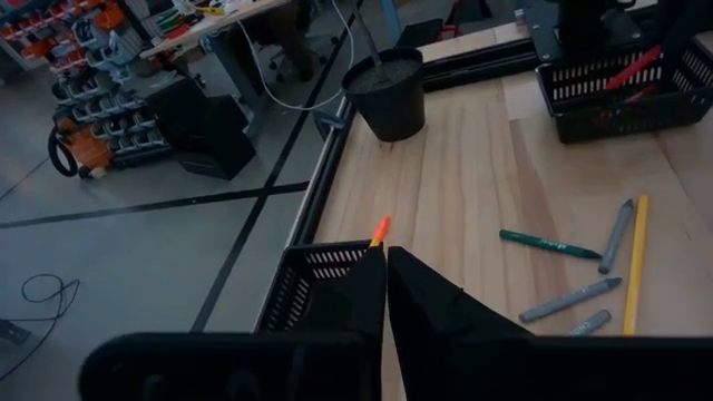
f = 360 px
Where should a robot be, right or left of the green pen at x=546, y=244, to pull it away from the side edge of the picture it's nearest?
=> left
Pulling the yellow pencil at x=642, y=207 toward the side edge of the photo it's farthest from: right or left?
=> left
